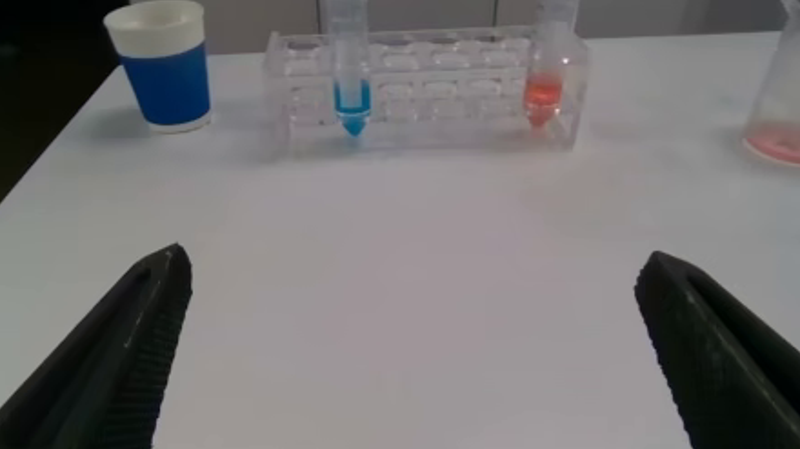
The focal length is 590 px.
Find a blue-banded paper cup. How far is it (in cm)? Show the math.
Pixel: (157, 28)
Edges: (152, 2), (162, 131)
Size in the image = √((162 - 152)² + (131 - 2)²) = 129 px
Actual size ≈ 10.5 cm
Depth = focal length × actual size / size in the image = 590 × 10.5 / 129 = 48.0 cm
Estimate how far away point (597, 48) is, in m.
0.609
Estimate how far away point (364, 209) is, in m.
0.405
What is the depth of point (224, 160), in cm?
46.7
